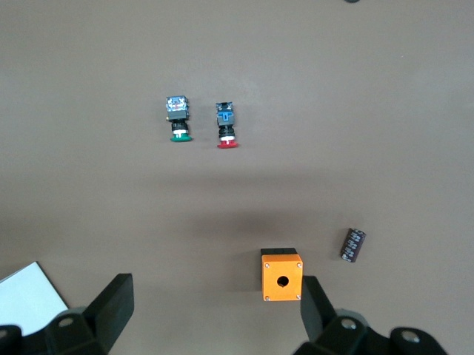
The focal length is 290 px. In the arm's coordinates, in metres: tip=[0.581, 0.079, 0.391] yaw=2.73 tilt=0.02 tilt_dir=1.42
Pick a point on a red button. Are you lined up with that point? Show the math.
Red button: at (226, 126)
Going straight down, the gripper lands at: (230, 182)
Gap right in the picture ≈ -0.006 m
Gap up in the picture ≈ 0.106 m
Picture right, in the arm's axes = (cos(yaw), sin(yaw)) = (cos(2.73), sin(2.73)) = (-0.916, 0.400)
Picture up, in the arm's axes = (-sin(yaw), cos(yaw)) = (-0.400, -0.916)
Move = gap right · picture right + gap up · picture up = -0.006 · (-0.916, 0.400) + 0.106 · (-0.400, -0.916) = (-0.037, -0.099) m
New position = tip + move = (0.581, 0.079) + (-0.037, -0.099) = (0.544, -0.020) m
Length of the move = √((-0.037)² + (-0.099)²) = 0.106 m
Lined up (within 0.02 m)? 0.106 ≥ 0.02, so no
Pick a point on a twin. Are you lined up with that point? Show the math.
Twin: at (178, 119)
Going straight down, the gripper lands at: (230, 182)
Gap right in the picture ≈ -0.091 m
Gap up in the picture ≈ 0.118 m
Picture right, in the arm's axes = (cos(yaw), sin(yaw)) = (cos(2.73), sin(2.73)) = (-0.916, 0.400)
Picture up, in the arm's axes = (-sin(yaw), cos(yaw)) = (-0.400, -0.916)
Move = gap right · picture right + gap up · picture up = -0.091 · (-0.916, 0.400) + 0.118 · (-0.400, -0.916) = (0.036, -0.144) m
New position = tip + move = (0.581, 0.079) + (0.036, -0.144) = (0.617, -0.065) m
Length of the move = √(0.036² + (-0.144)²) = 0.148 m
Lined up (within 0.02 m)? 0.148 ≥ 0.02, so no
